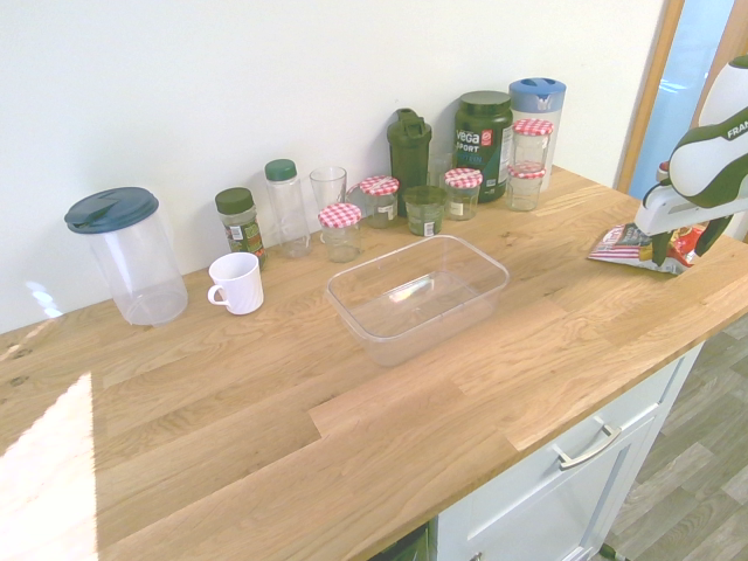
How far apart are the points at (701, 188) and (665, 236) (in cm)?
22.9
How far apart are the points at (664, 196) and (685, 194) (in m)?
0.13
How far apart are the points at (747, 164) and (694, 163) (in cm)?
6.0
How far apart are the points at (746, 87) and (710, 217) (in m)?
0.23
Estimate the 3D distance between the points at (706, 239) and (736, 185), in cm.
31.9
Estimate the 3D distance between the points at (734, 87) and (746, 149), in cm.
14.4
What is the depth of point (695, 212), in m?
0.71
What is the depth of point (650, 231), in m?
0.72
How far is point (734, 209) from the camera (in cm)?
72.1
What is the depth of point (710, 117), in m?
0.61
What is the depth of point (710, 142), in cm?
52.2
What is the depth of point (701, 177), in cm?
53.6
